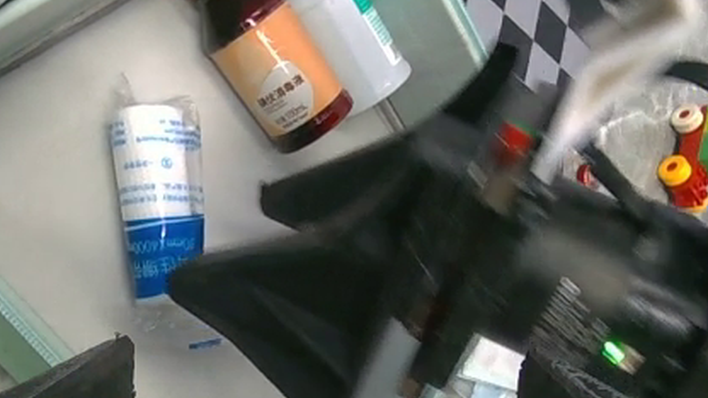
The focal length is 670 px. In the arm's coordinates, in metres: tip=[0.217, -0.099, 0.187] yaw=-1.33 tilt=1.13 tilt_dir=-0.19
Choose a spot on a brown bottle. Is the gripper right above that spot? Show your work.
Brown bottle: at (259, 45)
Going straight down, the gripper lands at: (63, 343)
Gap right in the picture ≈ 0.064 m
Gap up in the picture ≈ 0.134 m
Picture right, in the arm's axes = (cos(yaw), sin(yaw)) = (cos(-1.33), sin(-1.33)) = (0.238, -0.971)
Picture up, in the arm's axes = (-sin(yaw), cos(yaw)) = (0.971, 0.238)
Move = gap right × picture right + gap up × picture up = 0.064 × (0.238, -0.971) + 0.134 × (0.971, 0.238) = (0.145, -0.030) m
Goal = tip + move = (0.217, -0.099) + (0.145, -0.030) = (0.362, -0.129) m
Length of the move = √(0.145² + (-0.030)²) = 0.148 m
Lined up (within 0.02 m)? 0.148 ≥ 0.02, so no
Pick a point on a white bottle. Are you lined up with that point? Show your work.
White bottle: at (336, 9)
Going straight down, the gripper lands at: (63, 343)
Gap right in the picture ≈ 0.105 m
Gap up in the picture ≈ 0.162 m
Picture right, in the arm's axes = (cos(yaw), sin(yaw)) = (cos(-1.33), sin(-1.33)) = (0.238, -0.971)
Picture up, in the arm's axes = (-sin(yaw), cos(yaw)) = (0.971, 0.238)
Move = gap right × picture right + gap up × picture up = 0.105 × (0.238, -0.971) + 0.162 × (0.971, 0.238) = (0.182, -0.063) m
Goal = tip + move = (0.217, -0.099) + (0.182, -0.063) = (0.399, -0.162) m
Length of the move = √(0.182² + (-0.063)²) = 0.193 m
Lined up (within 0.02 m)? 0.193 ≥ 0.02, so no
